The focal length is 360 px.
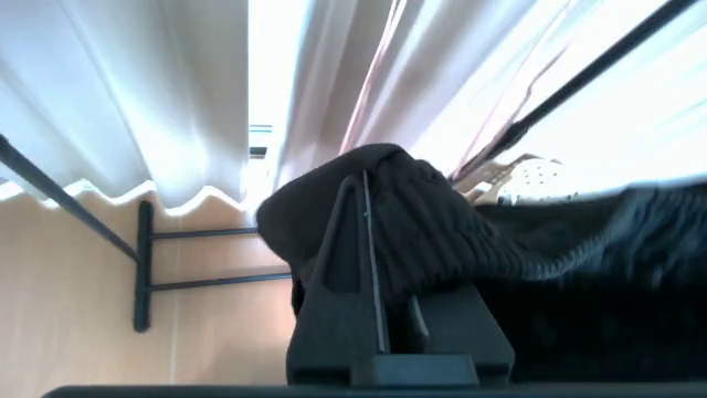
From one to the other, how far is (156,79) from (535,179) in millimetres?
1293

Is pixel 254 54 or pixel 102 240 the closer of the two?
pixel 254 54

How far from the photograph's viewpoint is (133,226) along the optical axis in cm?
116.3

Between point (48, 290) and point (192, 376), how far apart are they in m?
0.49

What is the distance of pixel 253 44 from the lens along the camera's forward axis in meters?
0.65

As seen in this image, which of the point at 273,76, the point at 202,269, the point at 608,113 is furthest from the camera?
the point at 202,269

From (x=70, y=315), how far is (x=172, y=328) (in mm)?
284

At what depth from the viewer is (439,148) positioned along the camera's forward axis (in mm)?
1162

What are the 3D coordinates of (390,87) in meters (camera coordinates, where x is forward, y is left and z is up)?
(0.816, -0.089, 0.250)

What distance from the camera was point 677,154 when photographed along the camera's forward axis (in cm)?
125.4

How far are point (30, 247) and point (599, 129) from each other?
69.18 inches

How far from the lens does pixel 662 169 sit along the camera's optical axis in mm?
1318

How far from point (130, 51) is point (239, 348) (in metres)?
0.87

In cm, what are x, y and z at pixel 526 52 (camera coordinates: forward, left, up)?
(77.3, -37.6, 31.3)

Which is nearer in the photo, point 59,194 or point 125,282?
point 59,194

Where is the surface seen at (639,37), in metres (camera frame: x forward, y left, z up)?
(0.401, -0.321, 0.180)

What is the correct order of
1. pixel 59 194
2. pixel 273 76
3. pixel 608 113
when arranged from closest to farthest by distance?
pixel 59 194
pixel 273 76
pixel 608 113

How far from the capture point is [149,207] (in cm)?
119.8

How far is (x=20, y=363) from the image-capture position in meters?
0.97

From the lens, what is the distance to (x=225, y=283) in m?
1.17

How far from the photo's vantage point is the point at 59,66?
640mm

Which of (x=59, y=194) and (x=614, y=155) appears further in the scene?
(x=614, y=155)

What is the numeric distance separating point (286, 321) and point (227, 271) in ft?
0.83
